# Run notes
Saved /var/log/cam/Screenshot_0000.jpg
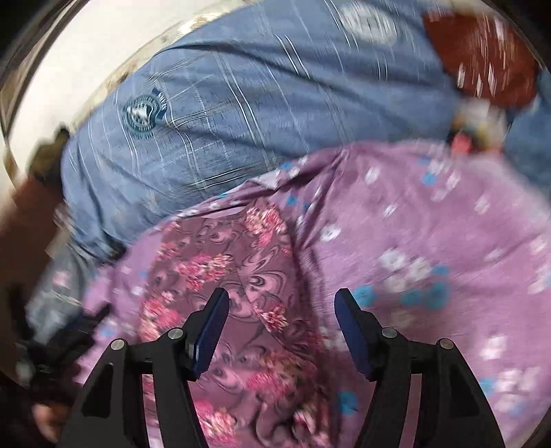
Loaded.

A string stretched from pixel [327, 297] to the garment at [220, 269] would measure 11.6 cm.
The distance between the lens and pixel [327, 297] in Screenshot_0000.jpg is 20.0 cm.
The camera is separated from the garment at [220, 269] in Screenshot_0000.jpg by 22.3 cm.
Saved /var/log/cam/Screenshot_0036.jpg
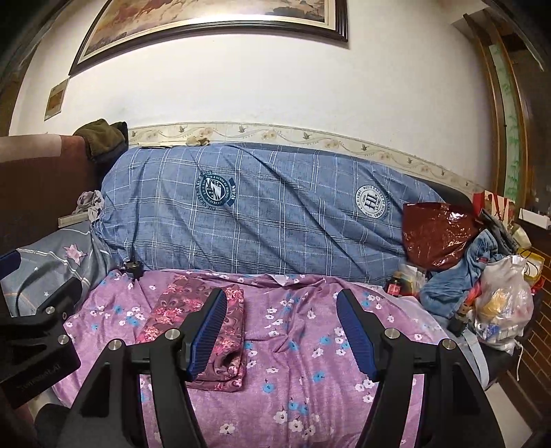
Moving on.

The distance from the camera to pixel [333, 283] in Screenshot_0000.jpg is 20.8 cm.
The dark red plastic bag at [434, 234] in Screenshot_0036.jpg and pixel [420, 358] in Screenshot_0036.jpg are 73.4 cm apart.
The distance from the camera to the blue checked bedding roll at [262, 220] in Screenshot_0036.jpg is 67.8 cm.
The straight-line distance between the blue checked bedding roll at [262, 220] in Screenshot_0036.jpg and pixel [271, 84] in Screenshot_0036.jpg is 70.3 cm.
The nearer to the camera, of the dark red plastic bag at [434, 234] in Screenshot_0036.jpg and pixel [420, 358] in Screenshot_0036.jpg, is pixel [420, 358] in Screenshot_0036.jpg.
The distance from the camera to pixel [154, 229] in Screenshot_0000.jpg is 45.8 cm.
